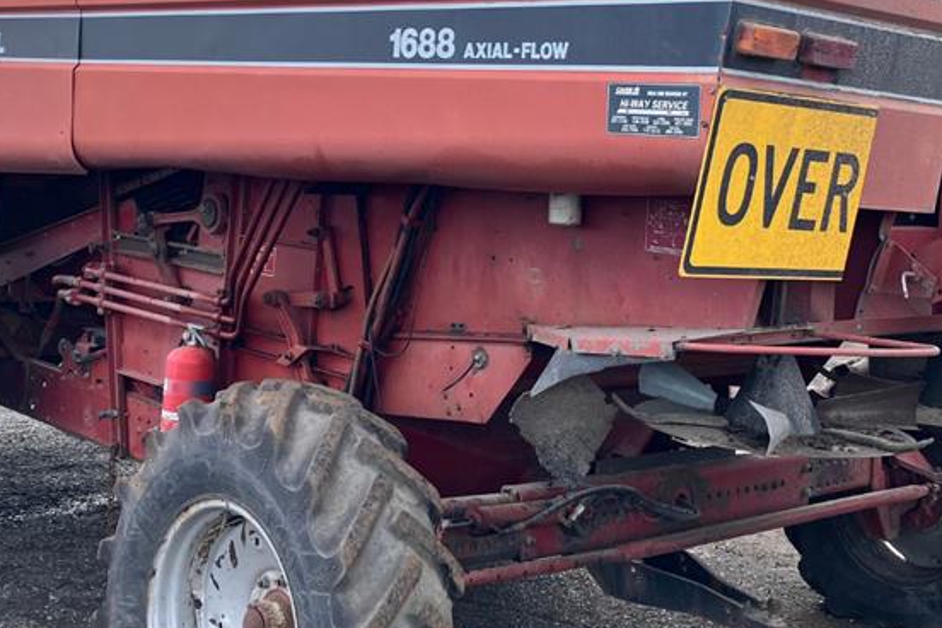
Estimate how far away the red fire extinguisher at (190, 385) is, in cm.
435.2
